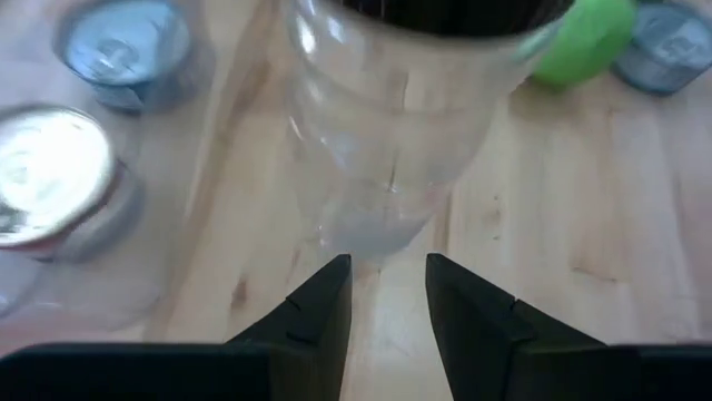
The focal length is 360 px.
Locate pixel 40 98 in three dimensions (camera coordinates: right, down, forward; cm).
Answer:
(-23.2, -7.7, 26.0)

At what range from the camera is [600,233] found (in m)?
0.26

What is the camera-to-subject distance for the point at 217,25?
304mm

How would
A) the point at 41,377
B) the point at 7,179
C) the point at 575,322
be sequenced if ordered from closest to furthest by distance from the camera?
the point at 41,377
the point at 7,179
the point at 575,322

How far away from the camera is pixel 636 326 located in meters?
0.24

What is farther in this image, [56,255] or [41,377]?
[56,255]

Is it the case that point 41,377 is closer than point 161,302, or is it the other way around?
point 41,377

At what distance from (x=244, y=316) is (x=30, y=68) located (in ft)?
0.82

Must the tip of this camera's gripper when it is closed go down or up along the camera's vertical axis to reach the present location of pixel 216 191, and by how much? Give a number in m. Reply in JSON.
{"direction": "up", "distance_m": 0.028}

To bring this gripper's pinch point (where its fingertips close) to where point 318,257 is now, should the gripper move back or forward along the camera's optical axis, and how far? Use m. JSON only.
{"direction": "forward", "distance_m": 0.126}

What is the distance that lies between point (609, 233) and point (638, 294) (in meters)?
0.04

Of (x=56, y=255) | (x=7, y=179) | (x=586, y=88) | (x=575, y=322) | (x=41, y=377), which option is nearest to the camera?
(x=41, y=377)

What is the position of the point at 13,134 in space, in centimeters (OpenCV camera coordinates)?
(-19.2, -3.9, 19.8)

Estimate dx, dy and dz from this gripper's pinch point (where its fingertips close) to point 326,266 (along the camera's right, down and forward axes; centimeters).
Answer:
(-1.9, -0.3, -1.5)

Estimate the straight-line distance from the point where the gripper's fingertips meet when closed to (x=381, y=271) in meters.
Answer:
0.13

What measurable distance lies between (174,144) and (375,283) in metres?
0.17

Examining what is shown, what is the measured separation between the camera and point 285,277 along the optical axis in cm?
22.8

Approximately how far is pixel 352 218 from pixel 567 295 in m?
0.15

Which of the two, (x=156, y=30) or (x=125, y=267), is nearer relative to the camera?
(x=125, y=267)

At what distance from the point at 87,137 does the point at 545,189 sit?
1.003 feet

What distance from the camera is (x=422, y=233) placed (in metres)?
0.25

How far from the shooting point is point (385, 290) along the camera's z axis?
0.23 metres

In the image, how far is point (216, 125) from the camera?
266 millimetres

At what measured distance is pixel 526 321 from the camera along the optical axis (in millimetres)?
65

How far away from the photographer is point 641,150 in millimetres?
297

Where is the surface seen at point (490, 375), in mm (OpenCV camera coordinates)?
(25, 32, 67)

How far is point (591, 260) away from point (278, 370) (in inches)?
10.93
